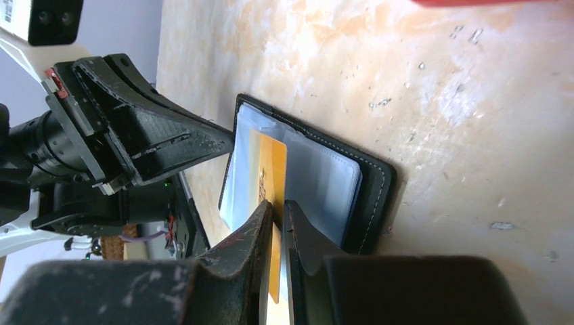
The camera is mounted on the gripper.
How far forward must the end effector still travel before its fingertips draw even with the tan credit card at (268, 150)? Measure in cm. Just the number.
2.1
